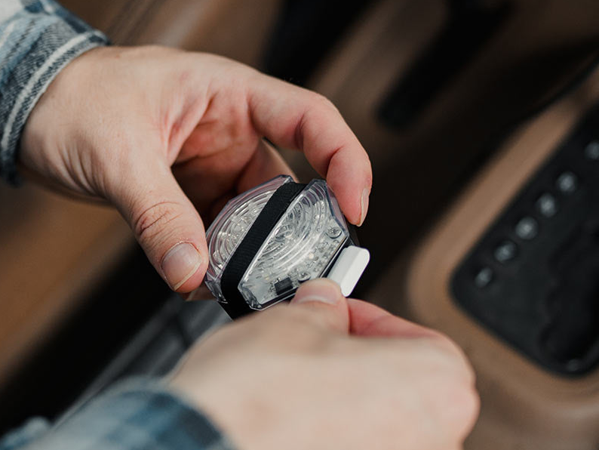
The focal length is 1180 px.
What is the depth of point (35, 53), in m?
0.530
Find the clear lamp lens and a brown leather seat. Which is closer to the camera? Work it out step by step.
Clear lamp lens: pixel (283, 244), depth: about 44.6 cm
Brown leather seat: pixel (38, 233), depth: about 62.0 cm
Depths: 44.6 < 62.0
Closer to the camera: clear lamp lens
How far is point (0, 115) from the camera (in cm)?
53.8
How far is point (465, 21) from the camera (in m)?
0.752
